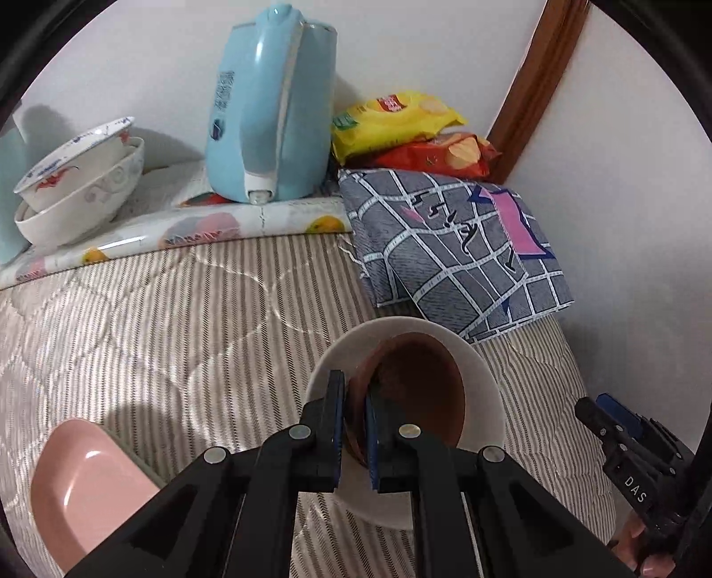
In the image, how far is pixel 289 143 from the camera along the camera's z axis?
21.4 centimetres

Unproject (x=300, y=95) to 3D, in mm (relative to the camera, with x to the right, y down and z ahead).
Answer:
(-46, -188, 185)

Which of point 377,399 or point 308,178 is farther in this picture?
point 308,178

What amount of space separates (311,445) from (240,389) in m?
0.123

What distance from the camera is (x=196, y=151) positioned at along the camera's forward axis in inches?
11.99

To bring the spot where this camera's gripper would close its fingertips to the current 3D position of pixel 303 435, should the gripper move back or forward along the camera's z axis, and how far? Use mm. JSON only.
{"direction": "back", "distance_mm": 58}

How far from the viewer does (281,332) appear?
0.204 meters

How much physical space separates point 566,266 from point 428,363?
0.425 m

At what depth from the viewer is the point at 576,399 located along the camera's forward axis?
23.6cm

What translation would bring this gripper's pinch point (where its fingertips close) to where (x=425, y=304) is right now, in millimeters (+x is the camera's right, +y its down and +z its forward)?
(53, -38, 59)

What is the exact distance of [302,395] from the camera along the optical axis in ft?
0.595

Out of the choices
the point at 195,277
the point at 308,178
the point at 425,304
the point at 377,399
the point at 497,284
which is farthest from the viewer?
the point at 308,178

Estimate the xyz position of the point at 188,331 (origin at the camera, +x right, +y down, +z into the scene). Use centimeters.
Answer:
(-12.6, 1.8, 18.5)

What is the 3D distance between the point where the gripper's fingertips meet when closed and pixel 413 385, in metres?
0.031

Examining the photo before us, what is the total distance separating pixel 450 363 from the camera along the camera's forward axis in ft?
0.412

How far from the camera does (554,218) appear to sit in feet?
1.212

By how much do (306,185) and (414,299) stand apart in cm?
17.2

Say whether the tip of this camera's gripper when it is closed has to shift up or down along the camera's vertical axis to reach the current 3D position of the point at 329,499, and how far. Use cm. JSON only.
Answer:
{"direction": "down", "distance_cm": 8.9}

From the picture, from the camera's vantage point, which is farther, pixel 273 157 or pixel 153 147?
pixel 153 147

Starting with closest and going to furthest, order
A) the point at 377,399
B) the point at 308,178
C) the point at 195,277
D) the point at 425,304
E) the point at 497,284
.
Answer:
the point at 377,399
the point at 425,304
the point at 195,277
the point at 497,284
the point at 308,178

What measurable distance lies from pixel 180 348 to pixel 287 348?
0.278 ft

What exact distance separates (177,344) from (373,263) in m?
0.172

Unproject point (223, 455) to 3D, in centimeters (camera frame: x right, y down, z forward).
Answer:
(-3.6, 4.0, 6.2)

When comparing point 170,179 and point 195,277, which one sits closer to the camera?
point 195,277

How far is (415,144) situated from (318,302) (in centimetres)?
23.1

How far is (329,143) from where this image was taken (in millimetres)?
266

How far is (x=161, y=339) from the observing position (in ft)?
0.573
